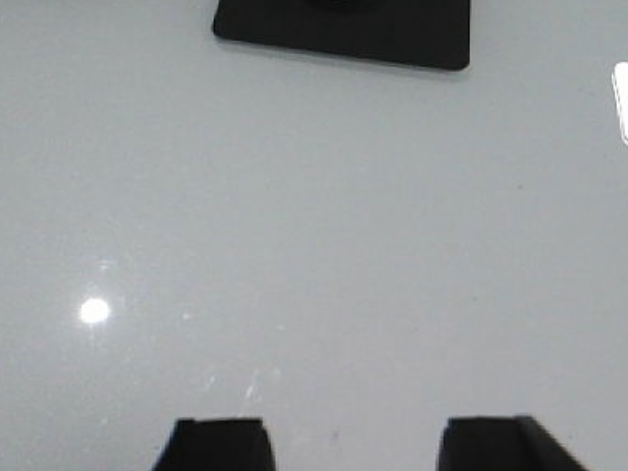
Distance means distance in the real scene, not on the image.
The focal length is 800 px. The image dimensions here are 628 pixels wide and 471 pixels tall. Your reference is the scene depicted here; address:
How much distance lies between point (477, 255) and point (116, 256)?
0.609 feet

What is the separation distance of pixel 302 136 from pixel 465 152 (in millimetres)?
95

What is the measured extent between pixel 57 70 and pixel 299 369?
241 mm

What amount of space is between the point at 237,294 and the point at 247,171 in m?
0.081

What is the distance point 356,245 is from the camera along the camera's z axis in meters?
0.420

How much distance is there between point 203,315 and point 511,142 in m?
0.211

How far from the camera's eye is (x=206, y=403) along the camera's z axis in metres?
0.361

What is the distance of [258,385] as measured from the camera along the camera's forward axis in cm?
36.8

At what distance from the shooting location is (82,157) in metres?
0.445

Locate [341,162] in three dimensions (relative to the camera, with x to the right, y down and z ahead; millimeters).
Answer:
(16, -41, 455)

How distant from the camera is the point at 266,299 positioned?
0.397m

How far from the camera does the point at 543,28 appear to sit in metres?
0.538

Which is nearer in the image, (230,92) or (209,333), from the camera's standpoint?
(209,333)

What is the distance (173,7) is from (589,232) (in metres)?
0.294

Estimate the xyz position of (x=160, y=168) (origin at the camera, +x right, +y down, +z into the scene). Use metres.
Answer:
(-0.084, -0.036, 0.443)

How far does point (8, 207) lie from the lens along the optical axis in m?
0.421

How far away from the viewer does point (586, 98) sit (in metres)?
0.500

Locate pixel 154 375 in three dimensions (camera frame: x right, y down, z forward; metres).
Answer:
(-0.073, 0.064, 0.368)

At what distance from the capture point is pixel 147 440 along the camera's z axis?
1.148 feet

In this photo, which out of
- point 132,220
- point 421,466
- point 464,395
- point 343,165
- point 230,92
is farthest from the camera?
point 230,92

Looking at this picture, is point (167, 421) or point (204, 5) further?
point (204, 5)

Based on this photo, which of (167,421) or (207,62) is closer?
(167,421)

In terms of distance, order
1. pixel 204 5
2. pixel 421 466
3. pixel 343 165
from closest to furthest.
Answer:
pixel 421 466 → pixel 343 165 → pixel 204 5
